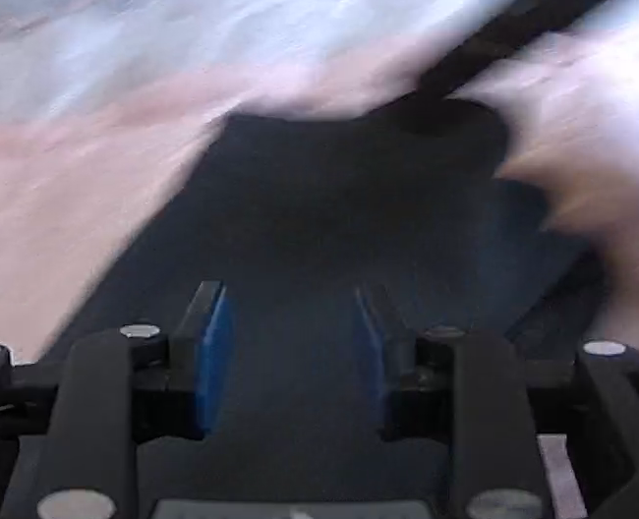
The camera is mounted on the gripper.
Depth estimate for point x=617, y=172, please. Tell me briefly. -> The camera sees point x=617, y=172 at a depth of 0.326 metres.
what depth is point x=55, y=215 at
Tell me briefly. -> The z-distance from the camera to point x=55, y=215 is 0.507 metres.
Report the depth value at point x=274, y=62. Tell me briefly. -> Seen from the camera, point x=274, y=62 lies at a depth of 0.513 metres.
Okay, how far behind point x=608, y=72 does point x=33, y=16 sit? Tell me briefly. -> Measured from the camera, point x=33, y=16 sits behind point x=608, y=72 by 0.529 metres.
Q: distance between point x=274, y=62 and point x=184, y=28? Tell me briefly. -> Point x=274, y=62 and point x=184, y=28 are 0.148 metres apart.
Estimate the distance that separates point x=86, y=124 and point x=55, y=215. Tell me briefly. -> Taking depth into account, point x=86, y=124 and point x=55, y=215 are 0.134 metres apart.
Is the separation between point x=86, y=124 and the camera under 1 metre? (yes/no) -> yes
